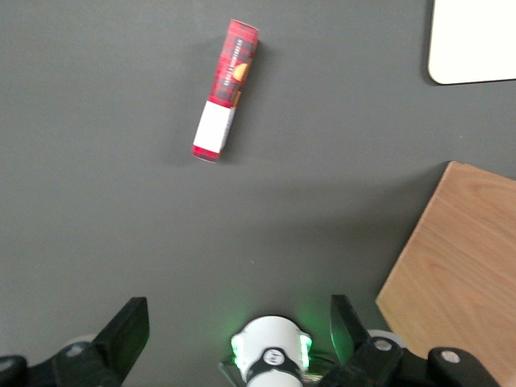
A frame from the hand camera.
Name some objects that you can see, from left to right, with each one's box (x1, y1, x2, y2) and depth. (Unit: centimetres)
- red and white box: [192, 20, 259, 162]; 45.6 cm
- white rectangular board: [428, 0, 516, 85]; 54.6 cm

